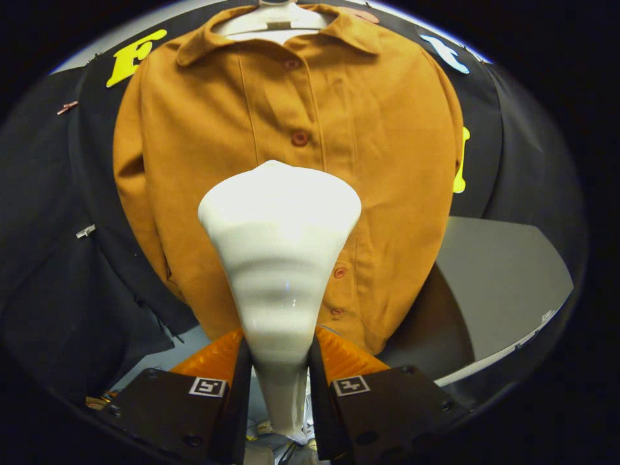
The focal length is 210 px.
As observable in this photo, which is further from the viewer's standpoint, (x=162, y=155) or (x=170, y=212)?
(x=170, y=212)

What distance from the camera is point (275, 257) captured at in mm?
108

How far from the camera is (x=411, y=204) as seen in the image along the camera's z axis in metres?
0.209

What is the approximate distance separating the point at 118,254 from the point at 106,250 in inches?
2.61

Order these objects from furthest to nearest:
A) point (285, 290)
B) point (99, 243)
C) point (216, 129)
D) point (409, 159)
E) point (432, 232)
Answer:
point (99, 243) → point (432, 232) → point (409, 159) → point (216, 129) → point (285, 290)

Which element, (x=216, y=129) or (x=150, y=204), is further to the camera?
(x=150, y=204)

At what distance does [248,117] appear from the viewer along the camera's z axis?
0.160 meters

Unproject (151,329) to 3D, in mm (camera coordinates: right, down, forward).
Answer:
(-867, 627, 814)

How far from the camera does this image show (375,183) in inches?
7.91

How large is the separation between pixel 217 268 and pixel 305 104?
0.225 metres

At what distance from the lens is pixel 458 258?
0.246 m

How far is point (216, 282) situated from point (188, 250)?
5.9 cm

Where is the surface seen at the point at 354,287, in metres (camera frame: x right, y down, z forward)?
(0.057, 0.077, 0.252)

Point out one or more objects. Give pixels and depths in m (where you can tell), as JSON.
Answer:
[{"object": "shirt", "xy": [289, 161]}, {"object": "white hanger", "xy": [276, 22]}, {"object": "garment steamer", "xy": [279, 258], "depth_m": 0.108}, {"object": "black cloth wall", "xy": [50, 258]}, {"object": "grey worktop", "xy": [502, 278]}]

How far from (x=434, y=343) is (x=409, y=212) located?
201mm

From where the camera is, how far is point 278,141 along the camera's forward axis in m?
0.173

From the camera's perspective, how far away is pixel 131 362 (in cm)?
71.3

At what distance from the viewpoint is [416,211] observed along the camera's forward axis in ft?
0.697
